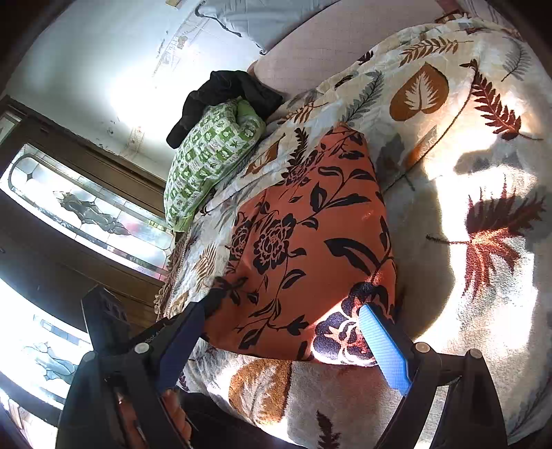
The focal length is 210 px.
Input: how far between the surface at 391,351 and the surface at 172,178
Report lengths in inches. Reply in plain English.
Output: Around 29.7 inches, point to point.
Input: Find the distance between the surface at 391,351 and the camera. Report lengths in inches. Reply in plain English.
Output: Its depth is about 2.9 inches.
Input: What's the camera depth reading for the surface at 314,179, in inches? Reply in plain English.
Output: I'd estimate 9.0 inches.
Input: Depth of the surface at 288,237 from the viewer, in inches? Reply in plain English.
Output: About 8.6 inches from the camera.
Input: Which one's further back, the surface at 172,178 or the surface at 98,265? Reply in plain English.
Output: The surface at 98,265 is the farther one.
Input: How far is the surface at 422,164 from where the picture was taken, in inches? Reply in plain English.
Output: Roughly 7.5 inches.
